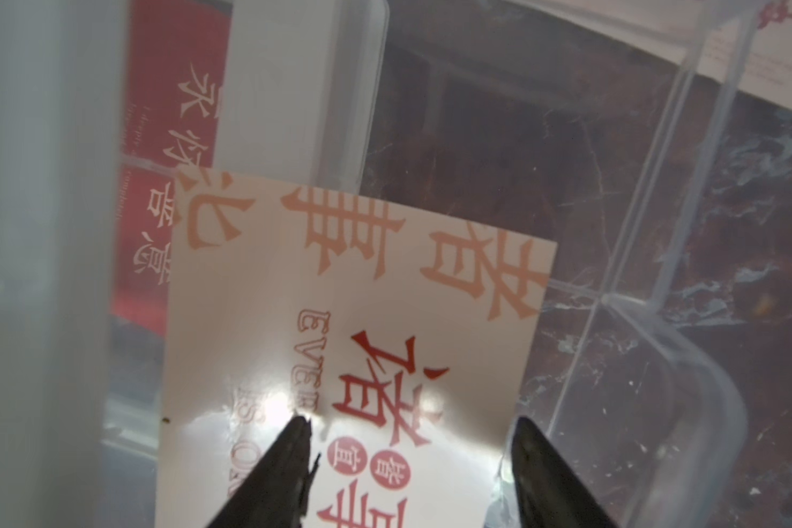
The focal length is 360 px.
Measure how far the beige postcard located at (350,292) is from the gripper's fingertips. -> 3.8 cm
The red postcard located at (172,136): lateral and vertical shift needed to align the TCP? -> left 11.3 cm, up 4.7 cm
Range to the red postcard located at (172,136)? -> 17.1 cm
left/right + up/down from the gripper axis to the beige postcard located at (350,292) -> left 1.6 cm, up 3.0 cm
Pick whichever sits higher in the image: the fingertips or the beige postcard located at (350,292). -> the beige postcard located at (350,292)
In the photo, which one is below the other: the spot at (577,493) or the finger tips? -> the spot at (577,493)
